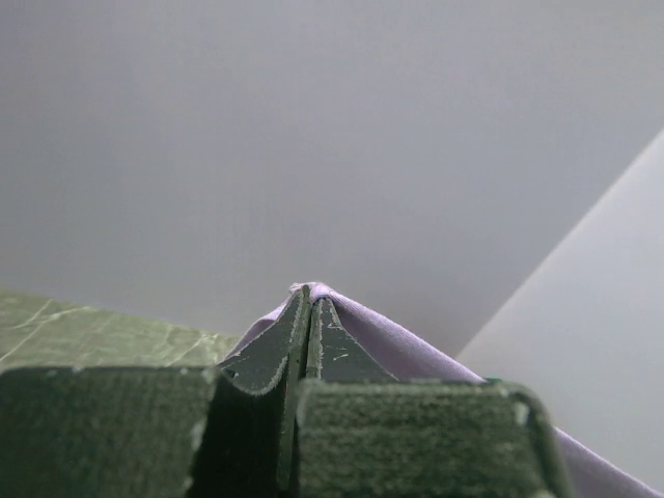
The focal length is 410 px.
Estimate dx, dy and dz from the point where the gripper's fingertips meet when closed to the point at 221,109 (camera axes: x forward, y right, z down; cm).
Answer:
(51.4, -17.3, -25.1)

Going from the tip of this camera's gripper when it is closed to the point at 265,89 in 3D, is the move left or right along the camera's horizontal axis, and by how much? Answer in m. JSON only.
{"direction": "left", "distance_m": 0.101}

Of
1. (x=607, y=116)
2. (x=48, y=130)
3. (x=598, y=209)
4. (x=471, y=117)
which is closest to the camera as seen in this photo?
(x=48, y=130)

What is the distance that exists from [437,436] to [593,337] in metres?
1.035

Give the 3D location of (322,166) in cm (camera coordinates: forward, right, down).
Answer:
(76.0, -1.6, -15.9)

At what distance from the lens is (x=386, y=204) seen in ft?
2.754

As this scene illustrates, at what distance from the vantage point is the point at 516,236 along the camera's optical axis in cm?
96.9

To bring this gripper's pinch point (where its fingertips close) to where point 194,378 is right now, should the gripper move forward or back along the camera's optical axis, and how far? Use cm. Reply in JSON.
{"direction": "back", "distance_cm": 11.5}

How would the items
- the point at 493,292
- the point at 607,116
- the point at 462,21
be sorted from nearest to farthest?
1. the point at 462,21
2. the point at 607,116
3. the point at 493,292

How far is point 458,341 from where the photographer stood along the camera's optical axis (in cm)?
115.7

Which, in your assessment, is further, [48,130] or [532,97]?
[532,97]

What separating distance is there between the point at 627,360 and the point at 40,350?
3.620 ft

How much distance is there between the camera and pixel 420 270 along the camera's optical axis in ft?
3.161

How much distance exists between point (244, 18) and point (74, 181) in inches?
15.20

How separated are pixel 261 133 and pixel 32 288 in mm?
533

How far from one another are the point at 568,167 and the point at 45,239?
1.062 meters

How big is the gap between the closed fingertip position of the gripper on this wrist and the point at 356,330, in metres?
0.020

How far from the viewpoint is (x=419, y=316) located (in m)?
1.058

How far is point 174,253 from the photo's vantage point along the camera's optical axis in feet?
2.602

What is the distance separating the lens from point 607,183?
3.077ft

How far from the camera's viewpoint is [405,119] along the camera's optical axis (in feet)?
2.440

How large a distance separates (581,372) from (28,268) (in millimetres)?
1142

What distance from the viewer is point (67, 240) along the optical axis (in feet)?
2.394

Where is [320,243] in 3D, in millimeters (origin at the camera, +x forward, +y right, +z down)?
(857, -22, -18)

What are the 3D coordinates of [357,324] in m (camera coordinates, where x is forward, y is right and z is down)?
(0.152, 0.010, 0.027)

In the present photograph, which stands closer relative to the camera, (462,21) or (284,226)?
(462,21)
